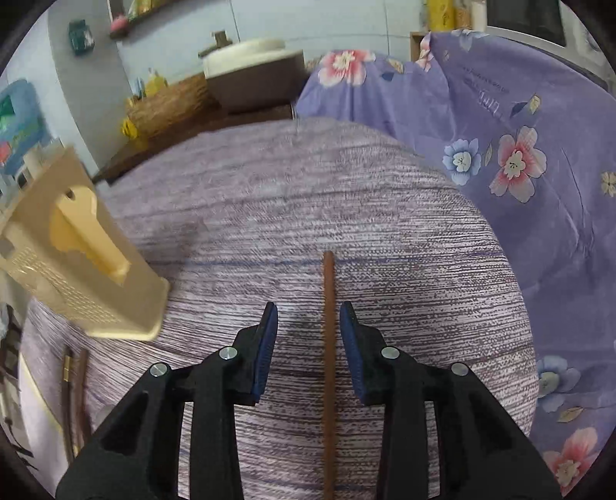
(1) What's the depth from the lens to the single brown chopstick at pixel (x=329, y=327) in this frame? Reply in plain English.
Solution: It's 149mm away.
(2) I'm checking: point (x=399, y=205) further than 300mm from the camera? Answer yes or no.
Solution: no
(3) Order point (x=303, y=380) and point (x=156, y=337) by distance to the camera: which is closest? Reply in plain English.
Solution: Point (x=303, y=380) is closest.
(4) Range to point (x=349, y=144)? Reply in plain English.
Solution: The depth is 286mm.
